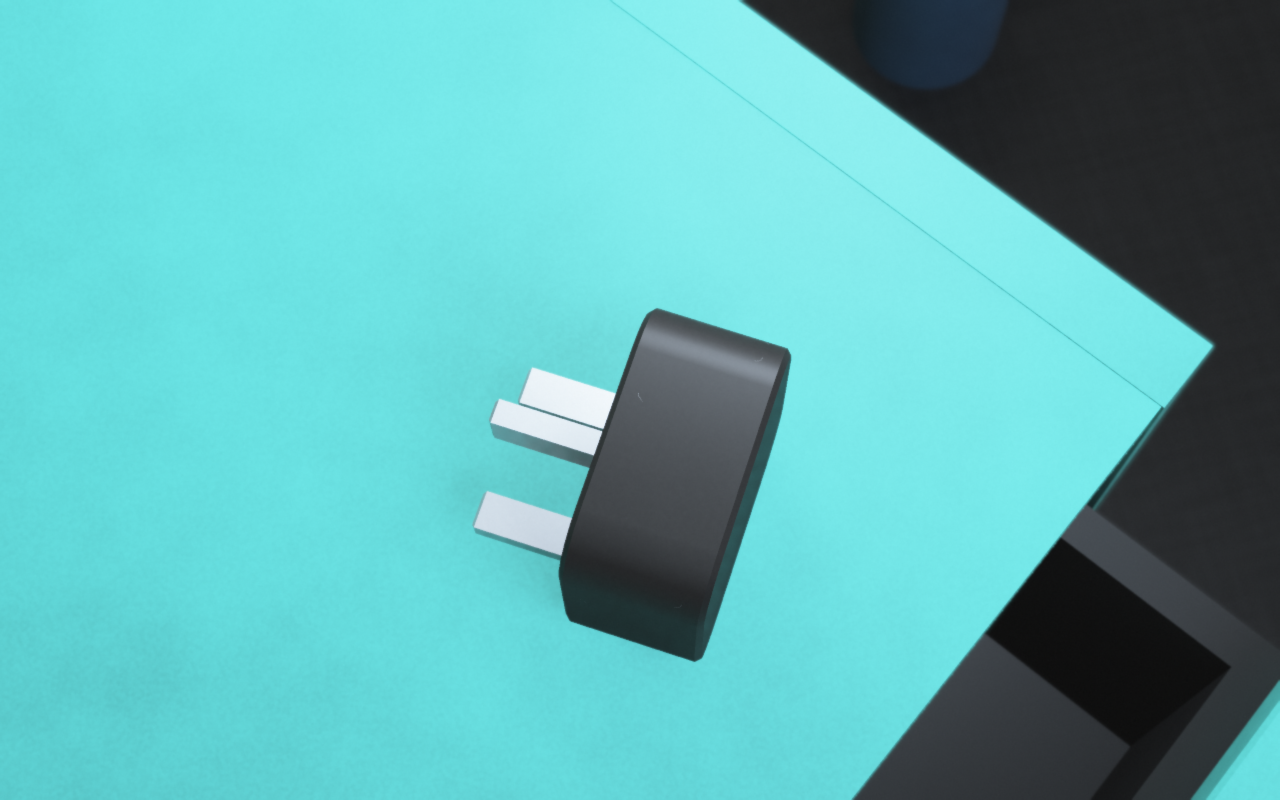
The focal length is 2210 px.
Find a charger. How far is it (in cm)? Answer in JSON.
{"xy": [649, 478], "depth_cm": 32.3}
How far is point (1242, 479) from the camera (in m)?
1.061
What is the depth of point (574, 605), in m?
0.340
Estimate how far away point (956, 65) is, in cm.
110.5
